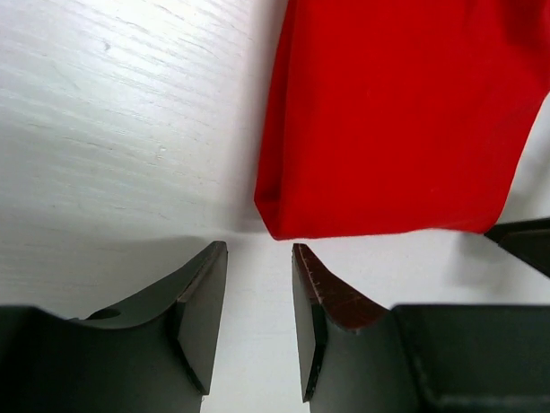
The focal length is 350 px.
What distance is pixel 405,189 from the camera at?
Options: 12.5in | 8.6in

8.6in

Camera distance of pixel 344,145?
Options: 7.0in | 10.2in | 21.8in | 14.9in

7.0in

farther from camera: pixel 159,270 than pixel 415,118?
Options: Yes | No

No

How far does the camera sit from pixel 341,25?
Options: 18.5in | 10.6in | 6.1in

6.1in

Please estimate how far pixel 240,264 lies from pixel 405,189.
Options: 8.2in | 4.4in

4.4in

need distance pixel 344,145 to pixel 415,118
Options: 2.2in | 1.0in | 1.5in | 3.2in

2.2in

Out of pixel 109,274 and pixel 240,264, which one is the farther away?
Options: pixel 109,274 | pixel 240,264

pixel 240,264

Based on this photo, what's the distance between pixel 341,25 and pixel 159,270?
Options: 10.9in | 5.3in

5.3in

